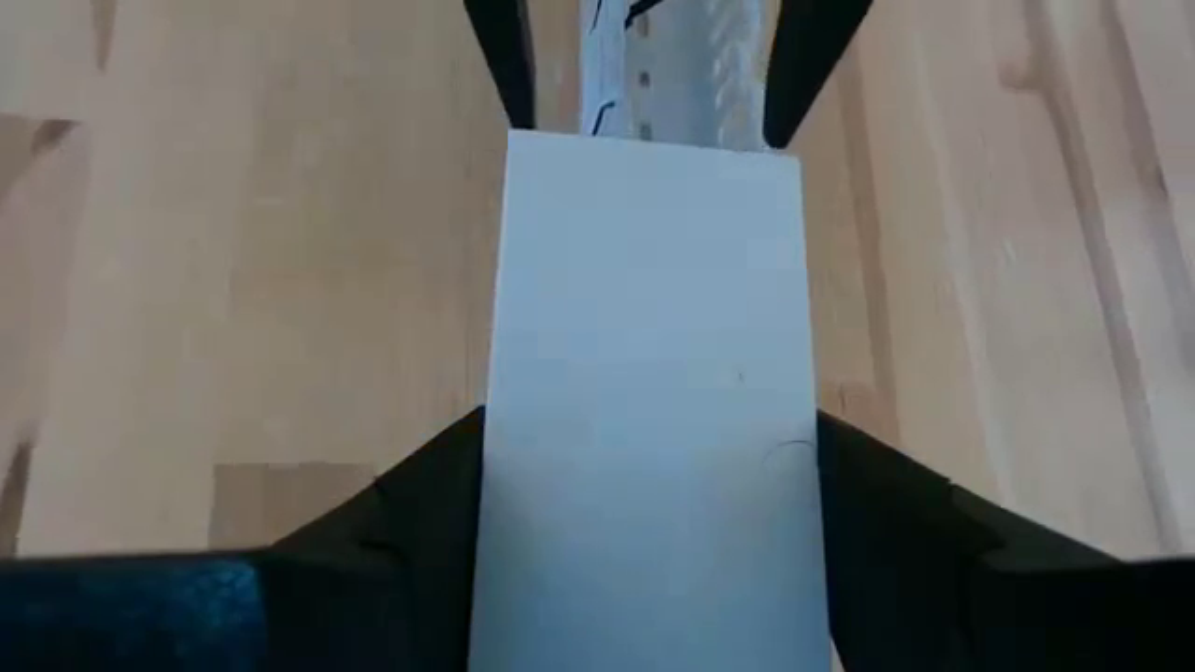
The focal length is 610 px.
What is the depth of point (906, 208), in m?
0.25
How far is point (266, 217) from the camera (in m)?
0.19
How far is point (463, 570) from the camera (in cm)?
7.8
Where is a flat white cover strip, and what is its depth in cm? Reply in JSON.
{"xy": [652, 355], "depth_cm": 8.8}
